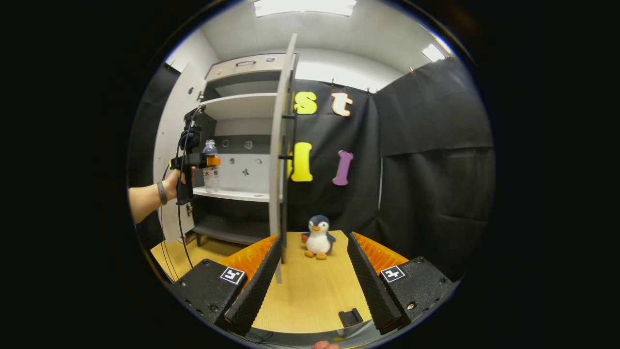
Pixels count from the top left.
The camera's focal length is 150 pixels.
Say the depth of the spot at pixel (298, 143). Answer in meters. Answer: 0.957m
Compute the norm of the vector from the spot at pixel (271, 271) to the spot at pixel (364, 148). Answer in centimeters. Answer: 114.2cm
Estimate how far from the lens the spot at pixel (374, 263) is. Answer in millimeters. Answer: 89mm
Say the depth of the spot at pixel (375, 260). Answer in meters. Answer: 0.093m
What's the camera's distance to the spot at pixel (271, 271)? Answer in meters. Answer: 0.102m
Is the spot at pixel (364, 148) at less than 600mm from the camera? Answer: No
